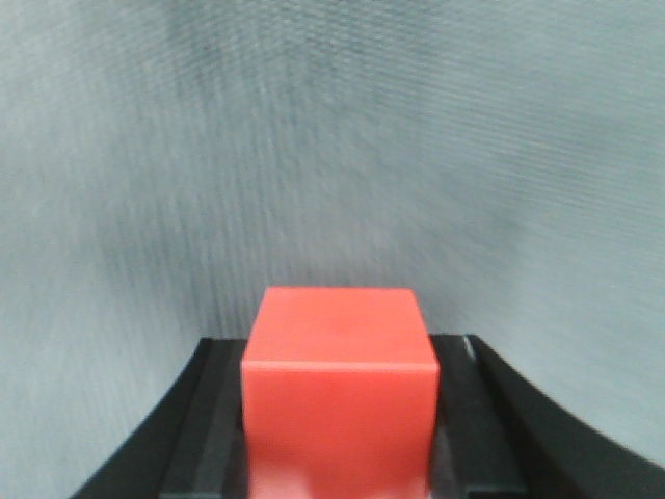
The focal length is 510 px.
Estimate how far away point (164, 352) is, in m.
0.15
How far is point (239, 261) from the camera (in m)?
0.14
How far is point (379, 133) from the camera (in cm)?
12.4
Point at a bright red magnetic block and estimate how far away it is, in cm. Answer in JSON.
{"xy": [340, 366], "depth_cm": 8.7}
